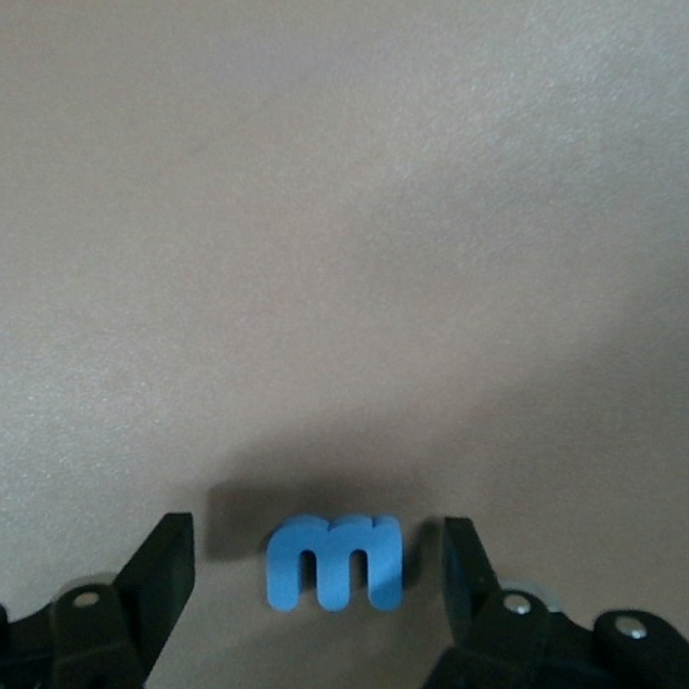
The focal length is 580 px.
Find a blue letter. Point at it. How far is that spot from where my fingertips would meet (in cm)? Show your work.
Where the fingertips would meet: at (317, 556), depth ≈ 16.4 cm
Blue letter: at (336, 562), depth ≈ 15.0 cm
Forward = object depth − fingertip depth = 15.0 − 16.4 = -1.4 cm
Right of the fingertips ≈ 0.6 cm
Down from the fingertips ≈ -0.4 cm
Straight-line distance = √(forward² + right² + down²) = √((-1.4)² + 0.6² + (-0.4)²) = 1.6 cm
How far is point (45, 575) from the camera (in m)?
0.160
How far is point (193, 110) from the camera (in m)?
0.154
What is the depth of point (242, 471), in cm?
15.8
